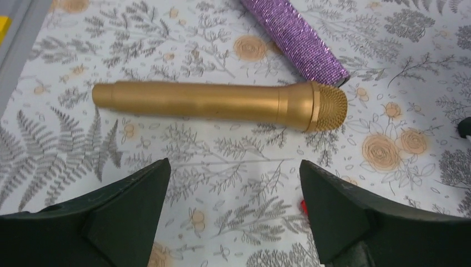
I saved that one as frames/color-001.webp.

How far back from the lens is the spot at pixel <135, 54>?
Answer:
Around 27.0 centimeters
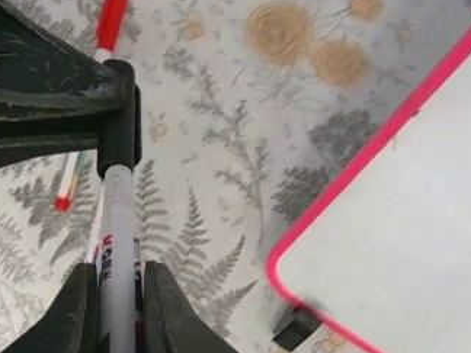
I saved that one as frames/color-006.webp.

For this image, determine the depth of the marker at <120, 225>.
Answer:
Around 14.0 centimeters
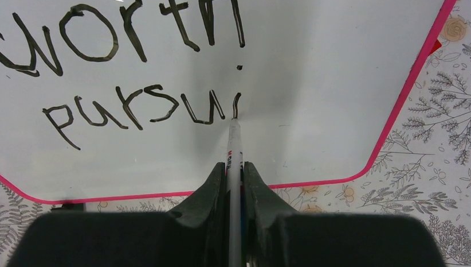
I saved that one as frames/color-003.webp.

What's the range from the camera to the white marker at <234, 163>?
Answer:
Around 13.0 centimeters
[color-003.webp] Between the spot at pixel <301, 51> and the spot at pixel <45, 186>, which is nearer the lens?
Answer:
The spot at pixel <301, 51>
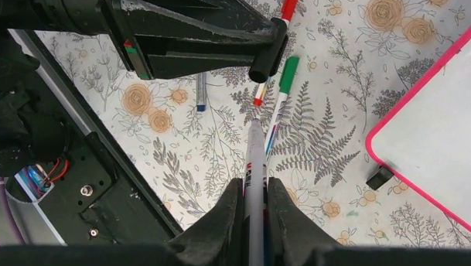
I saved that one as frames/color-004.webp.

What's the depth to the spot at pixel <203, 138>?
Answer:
Around 39.9 centimeters
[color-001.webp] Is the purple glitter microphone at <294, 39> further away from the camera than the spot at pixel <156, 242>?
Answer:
Yes
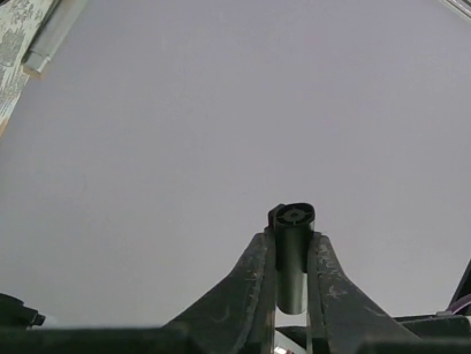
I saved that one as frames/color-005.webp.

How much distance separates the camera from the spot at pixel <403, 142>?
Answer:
Around 98.4 centimeters
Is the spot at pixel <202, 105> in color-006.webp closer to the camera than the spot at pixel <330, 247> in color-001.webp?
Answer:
No
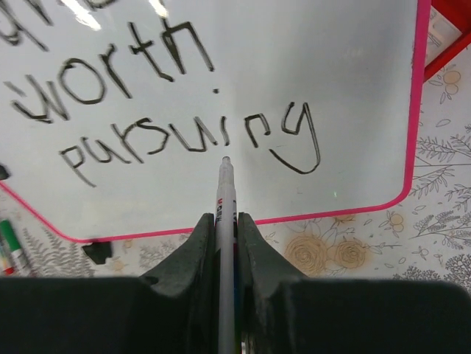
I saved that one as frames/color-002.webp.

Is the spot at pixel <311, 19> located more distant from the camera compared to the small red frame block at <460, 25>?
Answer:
No
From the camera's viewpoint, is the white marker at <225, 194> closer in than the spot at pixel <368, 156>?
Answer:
Yes
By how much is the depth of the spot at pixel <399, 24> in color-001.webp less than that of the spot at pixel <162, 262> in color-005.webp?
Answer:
60.4 centimeters
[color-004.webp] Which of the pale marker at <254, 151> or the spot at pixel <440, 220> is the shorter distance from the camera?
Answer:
The pale marker at <254, 151>
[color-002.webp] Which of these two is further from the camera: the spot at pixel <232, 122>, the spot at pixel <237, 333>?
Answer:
The spot at pixel <232, 122>
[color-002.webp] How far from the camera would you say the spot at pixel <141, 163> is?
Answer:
Around 25.4 centimeters
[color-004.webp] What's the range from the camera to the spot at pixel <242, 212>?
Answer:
Around 11.0 centimeters
